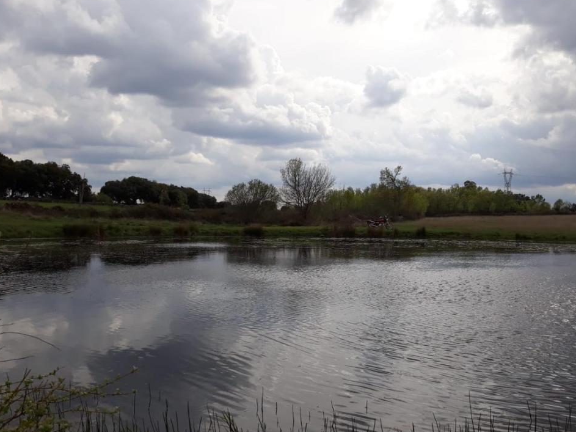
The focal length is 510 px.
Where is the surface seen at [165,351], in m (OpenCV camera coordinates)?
(-2.83, 3.15, 11.98)

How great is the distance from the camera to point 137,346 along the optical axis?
12.5 m

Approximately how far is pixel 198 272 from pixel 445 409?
20.0 metres

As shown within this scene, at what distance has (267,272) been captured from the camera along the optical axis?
90.0 feet

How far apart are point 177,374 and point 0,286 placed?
47.1 ft

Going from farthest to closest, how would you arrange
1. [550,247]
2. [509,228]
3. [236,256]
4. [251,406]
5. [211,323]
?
1. [509,228]
2. [550,247]
3. [236,256]
4. [211,323]
5. [251,406]

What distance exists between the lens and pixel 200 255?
1483 inches

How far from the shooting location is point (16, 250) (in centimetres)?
3813

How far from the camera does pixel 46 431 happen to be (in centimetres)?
424

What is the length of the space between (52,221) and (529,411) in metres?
59.6

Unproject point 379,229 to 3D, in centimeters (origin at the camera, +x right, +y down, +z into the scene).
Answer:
(1201, 181, 6732)

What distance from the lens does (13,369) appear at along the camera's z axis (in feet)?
34.2

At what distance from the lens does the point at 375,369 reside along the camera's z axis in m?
10.4

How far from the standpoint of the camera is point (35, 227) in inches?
2084

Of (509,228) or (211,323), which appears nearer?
(211,323)

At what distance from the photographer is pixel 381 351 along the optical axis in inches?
467

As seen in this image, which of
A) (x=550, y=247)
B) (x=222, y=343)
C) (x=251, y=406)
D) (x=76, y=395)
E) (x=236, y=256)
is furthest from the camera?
(x=550, y=247)

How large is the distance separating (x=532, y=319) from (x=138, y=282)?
639 inches

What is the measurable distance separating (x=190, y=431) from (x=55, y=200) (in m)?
82.5

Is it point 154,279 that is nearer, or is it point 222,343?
point 222,343

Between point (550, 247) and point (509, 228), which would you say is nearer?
point (550, 247)

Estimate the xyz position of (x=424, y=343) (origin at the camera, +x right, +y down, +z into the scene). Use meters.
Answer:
(3.39, 3.16, 12.48)

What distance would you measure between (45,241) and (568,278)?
140ft
